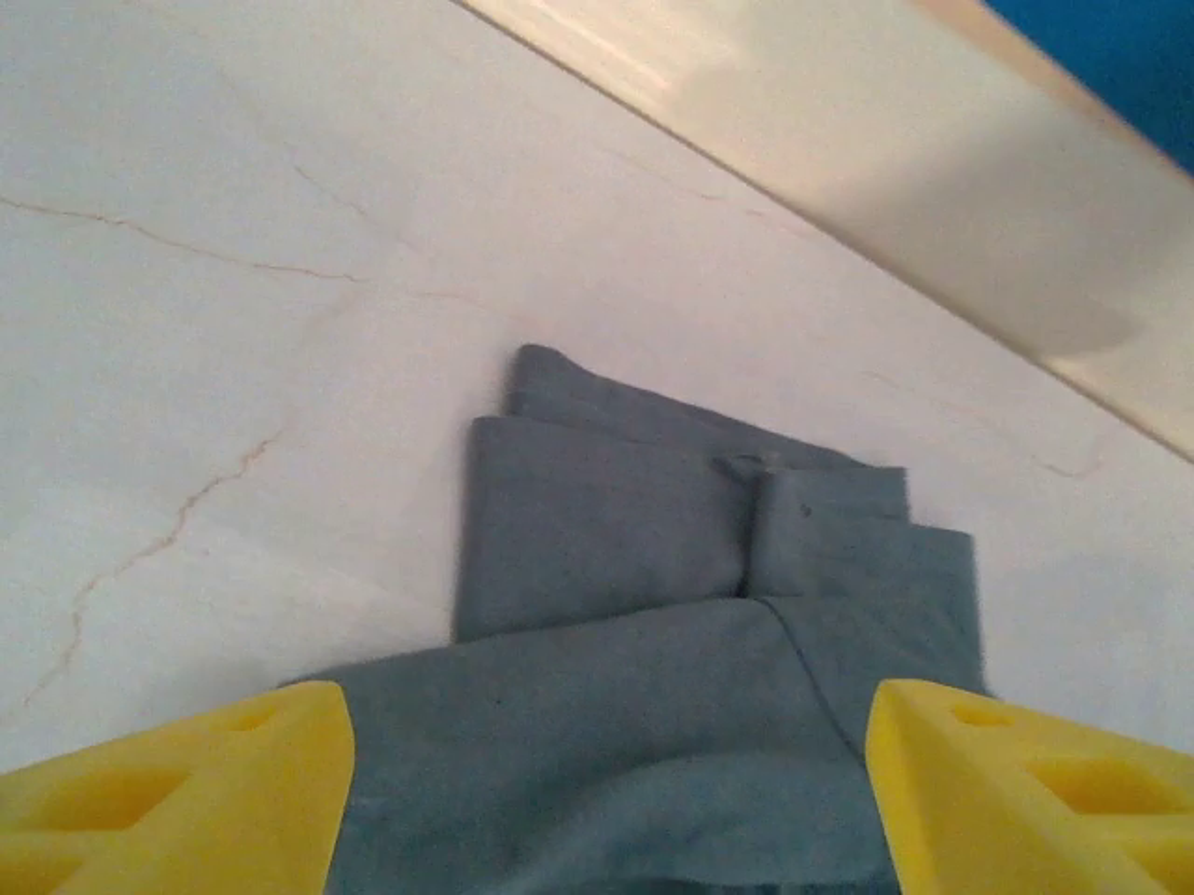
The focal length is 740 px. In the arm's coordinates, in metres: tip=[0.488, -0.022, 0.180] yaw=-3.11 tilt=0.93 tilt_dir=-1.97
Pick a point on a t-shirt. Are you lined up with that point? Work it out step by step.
T-shirt: pixel (709, 616)
Going straight down, the gripper lands at: (374, 727)
Offset right in the picture: about 0.121 m
Offset up in the picture: about 0.039 m
Picture right, in the arm's axes = (cos(yaw), sin(yaw)) = (cos(-3.11), sin(-3.11)) = (-1.000, -0.032)
Picture up, in the arm's axes = (-sin(yaw), cos(yaw)) = (0.032, -1.000)
Move = offset right * picture right + offset up * picture up = 0.121 * (-1.000, -0.032) + 0.039 * (0.032, -1.000) = (-0.120, -0.043) m
New position = tip + move = (0.488, -0.022) + (-0.120, -0.043) = (0.368, -0.065) m
Length of the move = sqrt((-0.120)^2 + (-0.043)^2) = 0.127 m
Lined up (within 0.02 m)? 0.127 >= 0.02, so no
